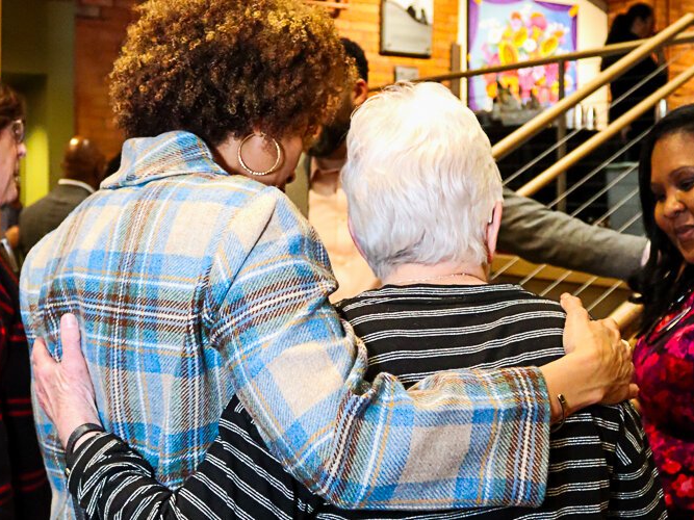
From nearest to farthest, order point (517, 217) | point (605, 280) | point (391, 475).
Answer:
point (391, 475) < point (517, 217) < point (605, 280)

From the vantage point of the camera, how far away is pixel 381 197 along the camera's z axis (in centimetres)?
129

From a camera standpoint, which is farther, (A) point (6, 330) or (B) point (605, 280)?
(B) point (605, 280)

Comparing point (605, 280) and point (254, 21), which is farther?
point (605, 280)

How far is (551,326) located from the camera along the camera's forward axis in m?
1.29

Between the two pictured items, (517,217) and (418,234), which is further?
(517,217)

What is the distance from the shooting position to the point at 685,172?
2.13 meters

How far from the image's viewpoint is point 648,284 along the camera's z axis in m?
2.42

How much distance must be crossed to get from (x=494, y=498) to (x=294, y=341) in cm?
33

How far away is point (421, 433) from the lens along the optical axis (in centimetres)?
113

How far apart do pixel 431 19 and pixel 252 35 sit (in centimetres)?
885

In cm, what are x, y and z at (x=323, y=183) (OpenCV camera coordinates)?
(-7, -23, 264)

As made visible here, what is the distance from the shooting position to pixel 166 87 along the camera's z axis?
4.49 ft

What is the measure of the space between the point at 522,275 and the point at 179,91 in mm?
4148

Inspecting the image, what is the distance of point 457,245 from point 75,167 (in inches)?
166

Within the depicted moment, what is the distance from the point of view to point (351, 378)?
3.70ft

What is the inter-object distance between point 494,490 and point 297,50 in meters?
0.73

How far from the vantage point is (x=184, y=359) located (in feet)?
3.99

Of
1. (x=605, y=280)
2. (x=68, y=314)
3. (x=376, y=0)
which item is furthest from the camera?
(x=376, y=0)

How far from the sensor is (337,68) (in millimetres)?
1522

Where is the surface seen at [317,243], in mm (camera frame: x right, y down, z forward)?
(-40, -22, 1242)

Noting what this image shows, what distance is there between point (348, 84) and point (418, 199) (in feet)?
1.34

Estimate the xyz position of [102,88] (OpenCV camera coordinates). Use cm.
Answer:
(-221, -154, 808)
